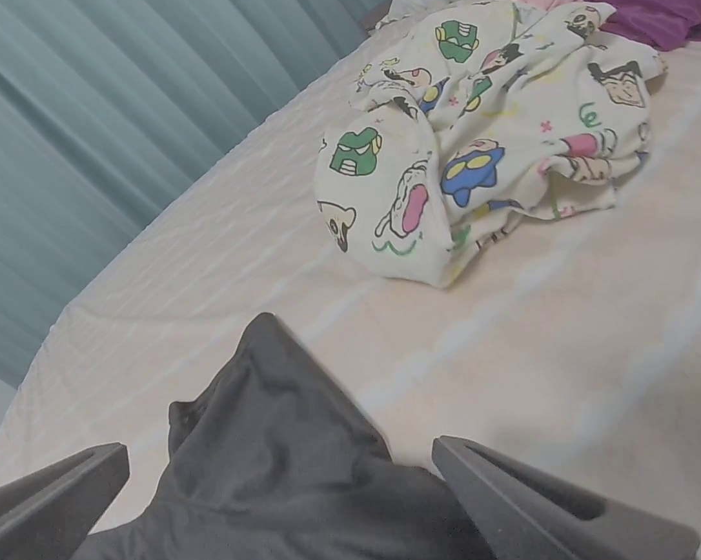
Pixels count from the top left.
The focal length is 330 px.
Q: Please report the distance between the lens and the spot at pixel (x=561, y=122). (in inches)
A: 6.9 in
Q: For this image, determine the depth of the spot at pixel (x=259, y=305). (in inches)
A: 11.9 in
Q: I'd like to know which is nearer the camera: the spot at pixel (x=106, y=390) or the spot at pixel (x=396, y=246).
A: the spot at pixel (x=396, y=246)
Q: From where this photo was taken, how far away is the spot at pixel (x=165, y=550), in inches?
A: 6.2 in
